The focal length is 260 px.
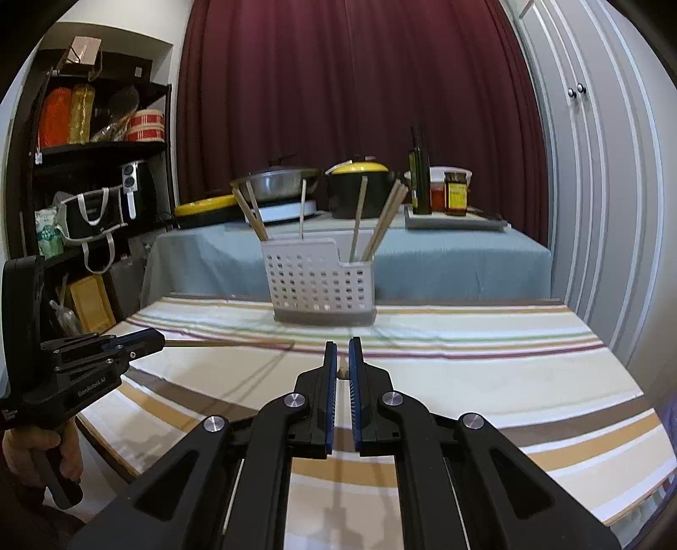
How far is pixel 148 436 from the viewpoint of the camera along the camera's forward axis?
195mm

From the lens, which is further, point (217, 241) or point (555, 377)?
point (217, 241)

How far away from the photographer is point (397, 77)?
0.824 metres

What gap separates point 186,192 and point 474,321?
1.394 metres

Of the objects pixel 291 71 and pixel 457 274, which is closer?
pixel 457 274

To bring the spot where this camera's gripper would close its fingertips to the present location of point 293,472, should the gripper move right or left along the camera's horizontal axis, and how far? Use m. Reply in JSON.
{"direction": "left", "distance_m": 0.043}

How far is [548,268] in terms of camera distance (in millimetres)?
490

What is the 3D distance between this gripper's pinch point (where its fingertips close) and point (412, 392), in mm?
178

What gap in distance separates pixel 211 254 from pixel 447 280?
0.669 m

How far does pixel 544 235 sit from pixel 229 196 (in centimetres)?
121.9

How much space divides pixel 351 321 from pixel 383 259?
222mm

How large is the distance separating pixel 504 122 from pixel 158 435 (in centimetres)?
126.3

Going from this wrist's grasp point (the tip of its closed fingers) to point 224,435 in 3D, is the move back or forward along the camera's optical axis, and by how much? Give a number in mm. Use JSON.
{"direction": "back", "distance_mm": 73}

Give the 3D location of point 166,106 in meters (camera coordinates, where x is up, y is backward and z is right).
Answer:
(0.900, -0.840, -0.889)

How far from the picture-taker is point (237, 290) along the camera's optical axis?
722 millimetres

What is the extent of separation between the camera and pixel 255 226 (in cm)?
40.5

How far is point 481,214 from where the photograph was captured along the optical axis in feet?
2.193

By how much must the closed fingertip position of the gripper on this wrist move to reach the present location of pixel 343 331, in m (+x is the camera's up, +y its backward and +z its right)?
(-0.037, -0.284, 0.001)

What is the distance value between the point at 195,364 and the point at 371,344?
269mm

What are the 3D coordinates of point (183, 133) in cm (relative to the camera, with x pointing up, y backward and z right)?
(80.5, -101.0, -84.1)

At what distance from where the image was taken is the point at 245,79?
92.0 centimetres

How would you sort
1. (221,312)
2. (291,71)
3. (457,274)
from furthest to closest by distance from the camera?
(291,71) → (457,274) → (221,312)

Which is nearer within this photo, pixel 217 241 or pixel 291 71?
pixel 217 241

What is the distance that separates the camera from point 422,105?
0.865 meters

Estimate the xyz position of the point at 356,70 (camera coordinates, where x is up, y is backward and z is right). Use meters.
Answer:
(0.934, -0.839, 0.060)

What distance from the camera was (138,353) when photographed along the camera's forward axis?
159 millimetres

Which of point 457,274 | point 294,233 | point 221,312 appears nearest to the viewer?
point 221,312
